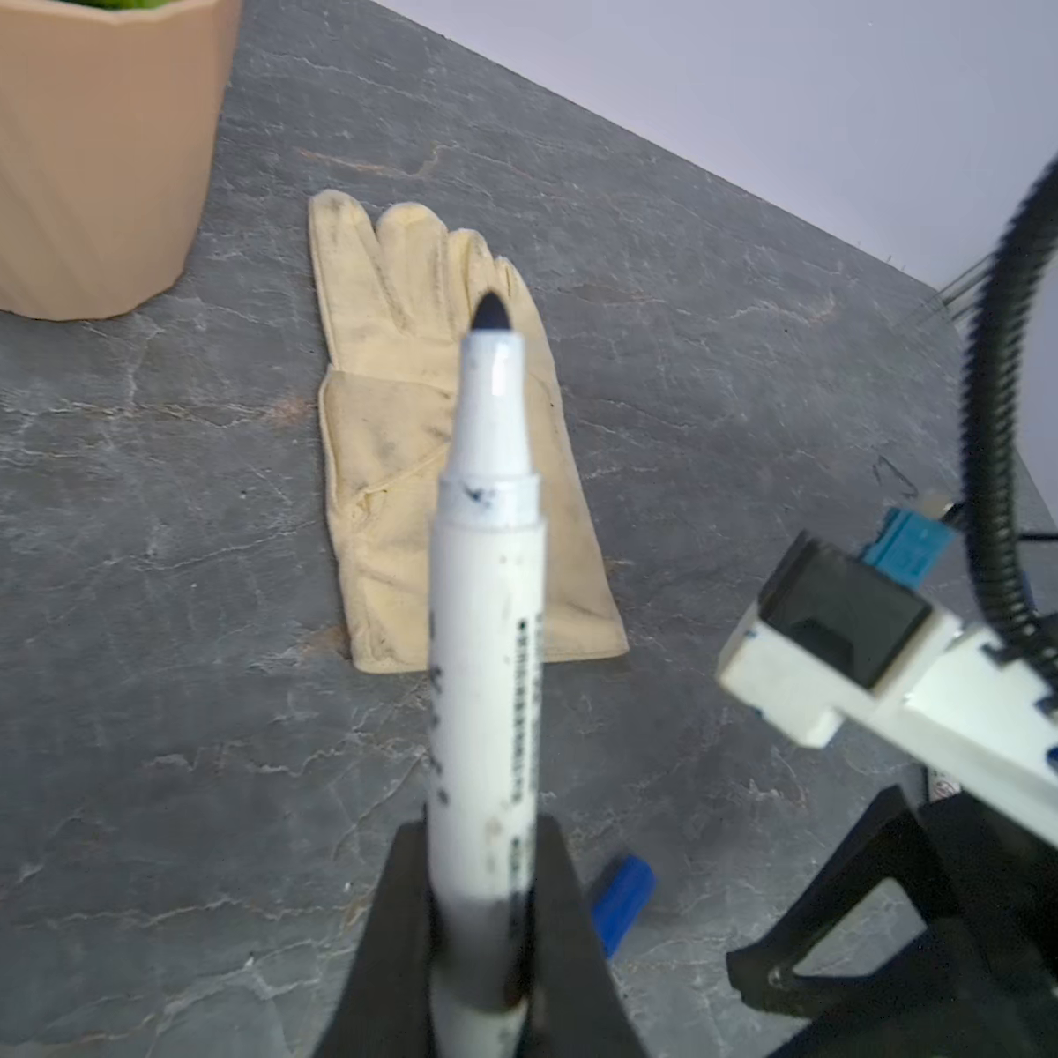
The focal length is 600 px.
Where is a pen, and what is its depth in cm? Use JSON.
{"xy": [488, 659], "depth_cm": 6.2}
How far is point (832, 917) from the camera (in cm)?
18.6
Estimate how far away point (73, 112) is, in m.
0.163
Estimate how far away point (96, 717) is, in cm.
19.1
